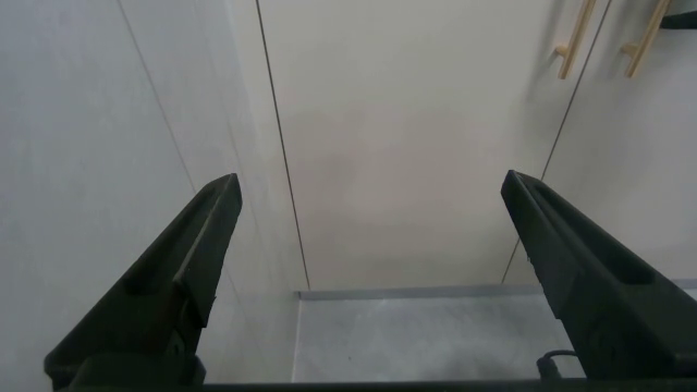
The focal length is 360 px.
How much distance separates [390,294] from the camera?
0.788 metres

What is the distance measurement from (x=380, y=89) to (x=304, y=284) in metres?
0.437

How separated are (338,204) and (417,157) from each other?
0.150 metres

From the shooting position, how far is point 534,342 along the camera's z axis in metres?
0.710

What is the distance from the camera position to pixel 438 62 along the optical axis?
1.502 ft

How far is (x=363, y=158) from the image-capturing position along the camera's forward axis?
0.544 meters

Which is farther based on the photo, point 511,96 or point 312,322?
point 312,322

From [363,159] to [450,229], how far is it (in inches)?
8.95

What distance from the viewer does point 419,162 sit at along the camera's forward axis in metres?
0.555

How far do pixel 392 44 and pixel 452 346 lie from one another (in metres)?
0.582

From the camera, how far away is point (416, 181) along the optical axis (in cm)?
57.8

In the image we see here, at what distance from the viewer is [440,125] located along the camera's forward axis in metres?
0.516

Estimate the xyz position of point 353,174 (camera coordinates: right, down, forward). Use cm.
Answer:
(0.8, -4.2, 56.2)

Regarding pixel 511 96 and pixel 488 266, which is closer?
pixel 511 96

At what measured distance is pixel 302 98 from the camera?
475 mm

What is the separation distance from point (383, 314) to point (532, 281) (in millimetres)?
324

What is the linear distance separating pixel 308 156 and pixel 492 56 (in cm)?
28.4

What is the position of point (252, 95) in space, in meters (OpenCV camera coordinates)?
(-0.127, -0.140, 0.470)

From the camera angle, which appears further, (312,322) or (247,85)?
(312,322)

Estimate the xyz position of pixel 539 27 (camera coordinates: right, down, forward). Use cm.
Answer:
(23.6, -21.4, 43.5)

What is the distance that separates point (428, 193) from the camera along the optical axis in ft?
1.949
